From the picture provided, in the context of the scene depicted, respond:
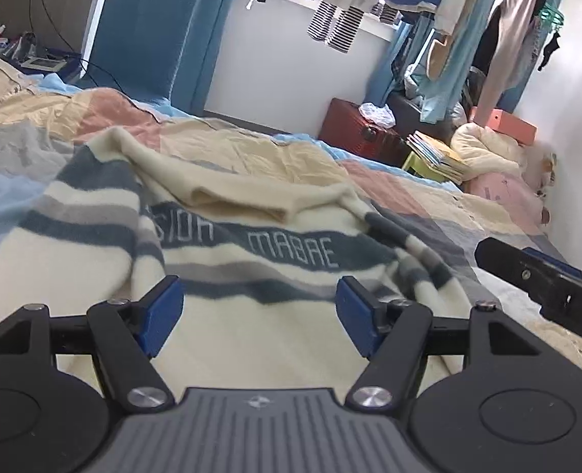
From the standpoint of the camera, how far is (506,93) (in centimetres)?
203.8

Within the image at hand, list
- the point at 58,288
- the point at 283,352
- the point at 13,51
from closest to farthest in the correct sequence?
the point at 58,288 → the point at 283,352 → the point at 13,51

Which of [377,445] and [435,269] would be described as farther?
[435,269]

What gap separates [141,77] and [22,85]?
73.8 centimetres

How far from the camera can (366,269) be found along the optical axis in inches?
21.31

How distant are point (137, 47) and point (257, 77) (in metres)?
1.116

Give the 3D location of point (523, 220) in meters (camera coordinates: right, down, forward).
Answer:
(0.784, -0.031, 1.111)

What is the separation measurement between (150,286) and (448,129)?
2.070 metres

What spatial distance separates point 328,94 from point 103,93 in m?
1.989

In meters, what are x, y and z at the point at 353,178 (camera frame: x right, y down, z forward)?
(0.143, -0.130, 0.855)

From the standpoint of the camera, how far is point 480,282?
0.687 meters

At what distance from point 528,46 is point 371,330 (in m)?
1.982

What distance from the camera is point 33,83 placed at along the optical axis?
2.130ft

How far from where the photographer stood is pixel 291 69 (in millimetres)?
2254

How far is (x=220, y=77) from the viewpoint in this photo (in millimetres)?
2176

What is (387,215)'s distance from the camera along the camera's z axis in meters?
0.746

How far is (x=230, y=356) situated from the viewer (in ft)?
1.151

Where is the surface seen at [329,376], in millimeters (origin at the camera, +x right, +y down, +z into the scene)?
(41, 144, 372)

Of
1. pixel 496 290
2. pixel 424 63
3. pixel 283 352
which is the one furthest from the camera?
pixel 424 63

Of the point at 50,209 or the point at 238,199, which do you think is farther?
the point at 238,199

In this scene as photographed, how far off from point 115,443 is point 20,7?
5.250 ft

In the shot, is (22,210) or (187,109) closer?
(22,210)

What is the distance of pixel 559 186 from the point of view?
178.0 centimetres
